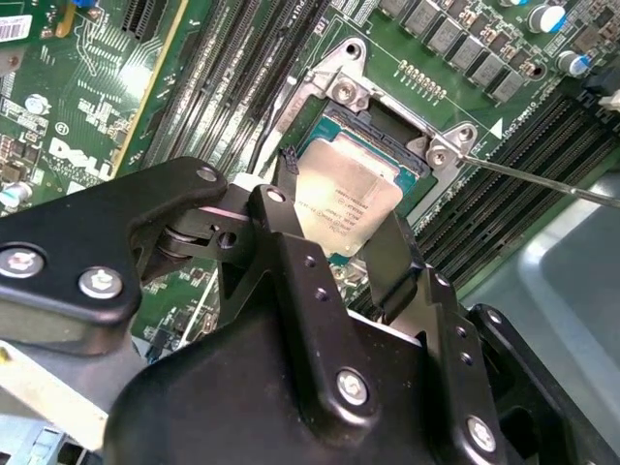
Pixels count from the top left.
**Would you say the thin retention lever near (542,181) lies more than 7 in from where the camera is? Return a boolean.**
false

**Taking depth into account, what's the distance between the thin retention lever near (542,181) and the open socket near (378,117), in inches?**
2.5 in

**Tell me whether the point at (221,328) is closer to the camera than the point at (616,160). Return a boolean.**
true

